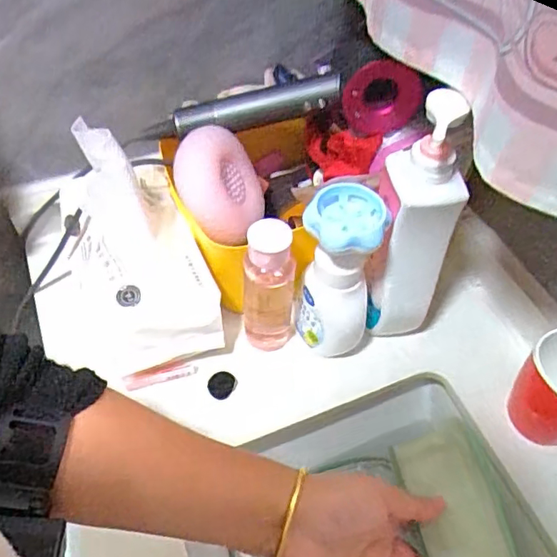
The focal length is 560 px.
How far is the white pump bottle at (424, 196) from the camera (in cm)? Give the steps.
Opposite edges: (439, 88), (406, 333)
True size ≈ 22.3 cm
Size in the image = √((439 - 406)² + (333 - 88)²) = 247 px
Distance = focal length × true size / size in the image = 560 × 22.3 / 247 = 50.6 cm
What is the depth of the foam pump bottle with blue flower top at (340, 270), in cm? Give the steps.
Opposite edges: (353, 183), (315, 353)
True size ≈ 16.6 cm
Size in the image = √((353 - 315)² + (353 - 183)²) = 174 px
Distance = focal length × true size / size in the image = 560 × 16.6 / 174 = 53.4 cm
